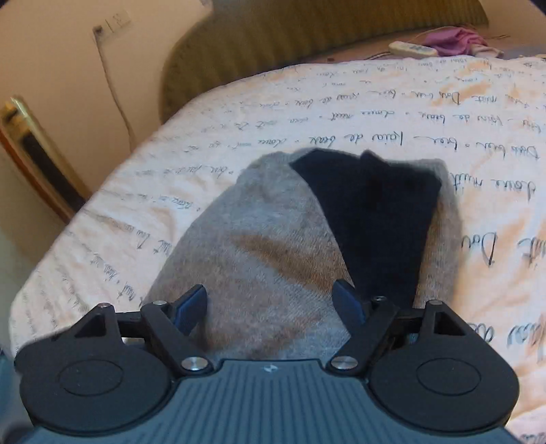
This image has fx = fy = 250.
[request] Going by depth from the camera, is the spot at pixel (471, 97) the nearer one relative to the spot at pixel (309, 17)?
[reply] yes
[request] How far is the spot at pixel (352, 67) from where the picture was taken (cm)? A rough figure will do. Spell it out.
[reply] forty-four centimetres
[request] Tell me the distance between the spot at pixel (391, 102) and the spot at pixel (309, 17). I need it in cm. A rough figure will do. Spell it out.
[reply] seventy-seven centimetres
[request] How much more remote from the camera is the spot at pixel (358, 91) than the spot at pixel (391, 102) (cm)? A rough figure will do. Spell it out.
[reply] five centimetres
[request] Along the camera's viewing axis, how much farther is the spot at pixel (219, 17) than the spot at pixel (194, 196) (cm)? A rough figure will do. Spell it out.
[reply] thirty-three centimetres
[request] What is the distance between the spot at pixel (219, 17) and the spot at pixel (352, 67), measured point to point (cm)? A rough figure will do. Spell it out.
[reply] sixty centimetres
